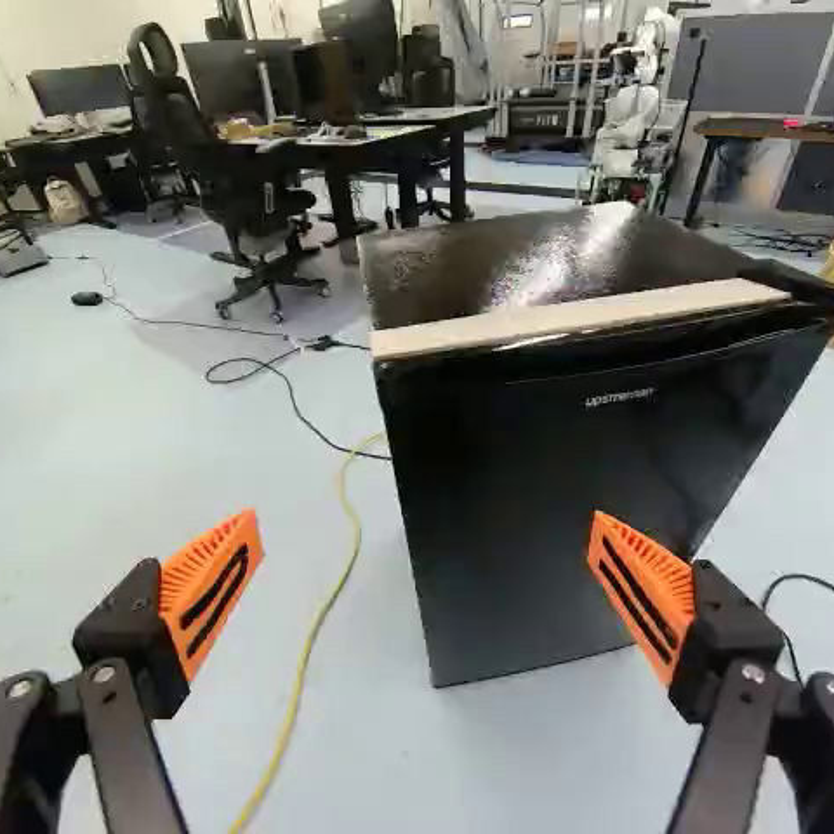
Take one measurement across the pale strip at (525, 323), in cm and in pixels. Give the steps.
True span ≈ 42.6 cm
Endpoints: (370, 344), (780, 290)
Span in pixels = √((780 − 370)² + (344 − 290)²) = 414 px
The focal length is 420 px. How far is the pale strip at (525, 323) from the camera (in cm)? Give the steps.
Depth = focal length × true span ÷ span in pixels = 420 × 42.6 ÷ 414 = 43.2 cm
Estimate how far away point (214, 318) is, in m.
2.39
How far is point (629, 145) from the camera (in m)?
2.48
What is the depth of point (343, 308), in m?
2.39
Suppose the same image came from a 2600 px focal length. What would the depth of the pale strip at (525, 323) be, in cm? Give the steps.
Depth = focal length × true span ÷ span in pixels = 2600 × 42.6 ÷ 414 = 267.5 cm
